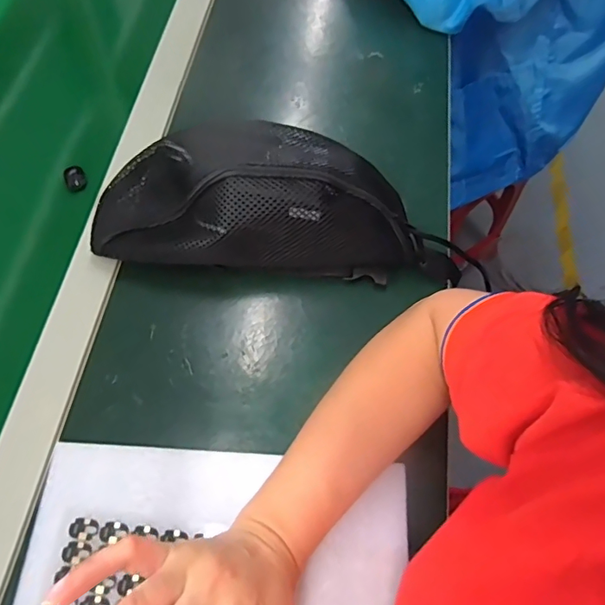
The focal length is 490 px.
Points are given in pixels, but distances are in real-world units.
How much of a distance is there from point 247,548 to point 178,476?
9.4 cm

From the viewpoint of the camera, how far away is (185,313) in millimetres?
429

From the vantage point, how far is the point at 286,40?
692 mm

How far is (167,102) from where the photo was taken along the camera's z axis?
0.535 m

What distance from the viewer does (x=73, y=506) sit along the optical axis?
1.131 ft

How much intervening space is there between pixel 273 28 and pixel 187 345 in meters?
0.502

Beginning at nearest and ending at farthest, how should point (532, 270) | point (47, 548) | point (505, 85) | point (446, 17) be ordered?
point (47, 548), point (446, 17), point (505, 85), point (532, 270)

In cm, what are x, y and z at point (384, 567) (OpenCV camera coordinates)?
(5.7, 18.3, 34.1)

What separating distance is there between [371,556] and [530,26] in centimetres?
75.7

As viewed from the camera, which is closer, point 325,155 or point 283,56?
point 325,155

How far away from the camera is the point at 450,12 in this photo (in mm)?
594

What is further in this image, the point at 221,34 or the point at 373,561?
the point at 221,34

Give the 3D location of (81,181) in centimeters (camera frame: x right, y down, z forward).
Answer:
(-21.9, -12.0, 48.8)

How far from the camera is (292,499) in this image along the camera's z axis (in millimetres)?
319

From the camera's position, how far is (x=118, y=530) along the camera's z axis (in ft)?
1.117

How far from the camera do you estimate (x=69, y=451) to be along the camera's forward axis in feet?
1.178

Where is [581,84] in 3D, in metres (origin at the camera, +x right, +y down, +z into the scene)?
(0.424, -0.332, 0.749)

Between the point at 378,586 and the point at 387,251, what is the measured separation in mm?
260

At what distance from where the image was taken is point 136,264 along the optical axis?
433 mm

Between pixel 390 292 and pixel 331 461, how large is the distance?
176mm

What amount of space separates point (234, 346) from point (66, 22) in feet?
3.085

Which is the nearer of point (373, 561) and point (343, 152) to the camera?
point (373, 561)

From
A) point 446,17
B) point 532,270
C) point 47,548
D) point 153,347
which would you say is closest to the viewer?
point 47,548
